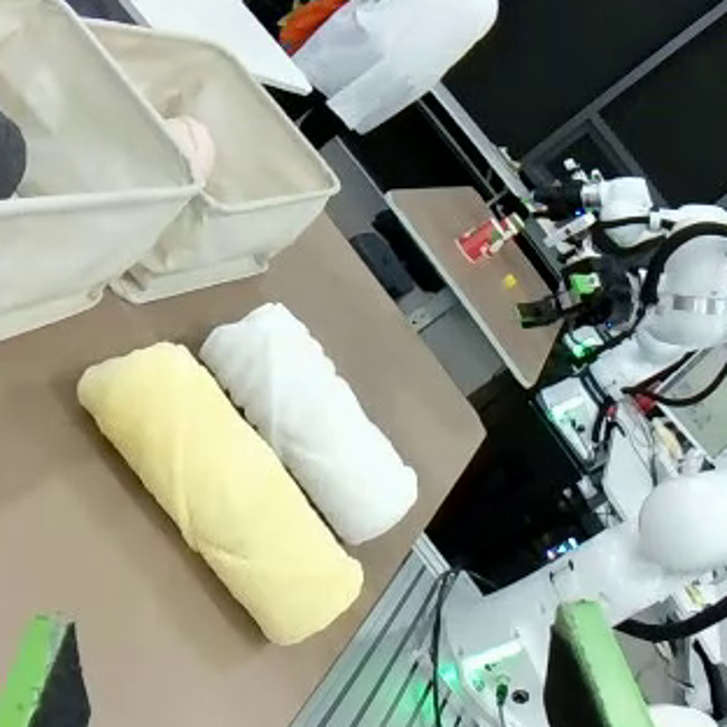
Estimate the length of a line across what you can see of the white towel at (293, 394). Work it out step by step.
Actual size ~ 20.1 cm
Edges: (238, 323), (392, 522)
Apparent size = sqrt((392 - 238)**2 + (522 - 323)**2) = 252 px
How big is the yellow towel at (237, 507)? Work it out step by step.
Actual size ~ 21.4 cm
Edges: (122, 358), (327, 623)
Apparent size = sqrt((327 - 122)**2 + (623 - 358)**2) = 335 px
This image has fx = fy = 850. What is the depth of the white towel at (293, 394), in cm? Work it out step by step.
Depth = focal length * actual size / apparent size = 850 * 20.1 / 252 = 67.8 cm
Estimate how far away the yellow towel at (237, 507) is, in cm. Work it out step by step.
Depth = focal length * actual size / apparent size = 850 * 21.4 / 335 = 54.3 cm
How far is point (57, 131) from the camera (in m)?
0.610
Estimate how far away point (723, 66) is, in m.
3.750
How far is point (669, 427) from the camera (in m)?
2.758
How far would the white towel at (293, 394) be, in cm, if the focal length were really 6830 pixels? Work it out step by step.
Depth = focal length * actual size / apparent size = 6830 * 20.1 / 252 = 544.8 cm
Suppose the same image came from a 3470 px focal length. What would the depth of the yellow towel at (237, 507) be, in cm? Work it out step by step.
Depth = focal length * actual size / apparent size = 3470 * 21.4 / 335 = 221.7 cm
